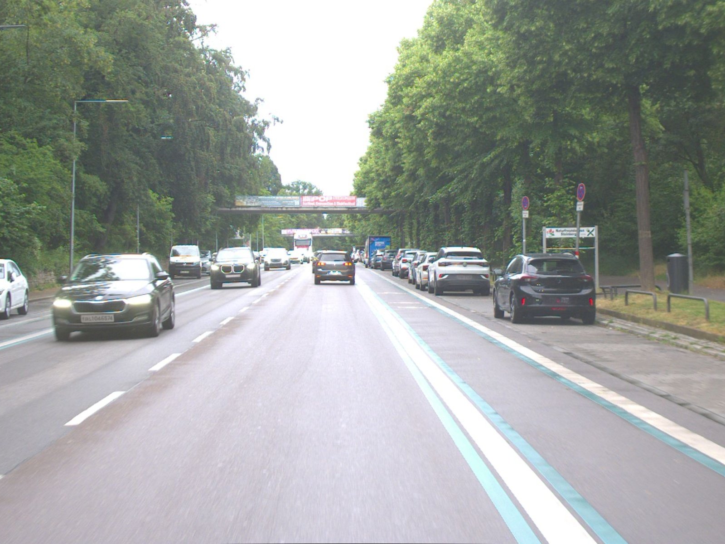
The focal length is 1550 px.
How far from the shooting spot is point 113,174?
77.0 metres

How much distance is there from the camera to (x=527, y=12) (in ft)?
119

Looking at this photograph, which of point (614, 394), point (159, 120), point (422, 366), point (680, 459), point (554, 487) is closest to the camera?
point (554, 487)

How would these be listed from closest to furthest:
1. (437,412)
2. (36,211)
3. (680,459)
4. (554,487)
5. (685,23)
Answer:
(554,487)
(680,459)
(437,412)
(685,23)
(36,211)

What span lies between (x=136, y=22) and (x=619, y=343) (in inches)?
2278

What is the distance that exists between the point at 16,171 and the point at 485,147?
61.1 ft

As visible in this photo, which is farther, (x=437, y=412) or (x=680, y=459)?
(x=437, y=412)

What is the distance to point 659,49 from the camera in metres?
33.5

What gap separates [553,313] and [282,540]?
2393cm

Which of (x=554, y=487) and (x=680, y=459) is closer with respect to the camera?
(x=554, y=487)

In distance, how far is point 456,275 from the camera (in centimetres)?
5106

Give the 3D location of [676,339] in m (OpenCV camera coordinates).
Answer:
(5.23, 1.11, 25.91)

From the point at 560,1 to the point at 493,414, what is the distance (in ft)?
69.0

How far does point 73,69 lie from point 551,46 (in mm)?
34822

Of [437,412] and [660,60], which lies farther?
[660,60]

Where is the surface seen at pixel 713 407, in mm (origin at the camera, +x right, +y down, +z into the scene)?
(3505, 1348, 15555)

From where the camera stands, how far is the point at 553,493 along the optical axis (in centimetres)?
985

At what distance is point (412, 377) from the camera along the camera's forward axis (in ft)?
60.7

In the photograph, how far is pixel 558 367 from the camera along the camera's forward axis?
20529 millimetres

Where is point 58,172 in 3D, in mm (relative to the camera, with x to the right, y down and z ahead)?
(-11229, -3663, 57184)

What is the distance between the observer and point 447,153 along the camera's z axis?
222ft

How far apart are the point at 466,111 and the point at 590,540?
41.0 m

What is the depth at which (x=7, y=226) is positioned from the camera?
5275 cm
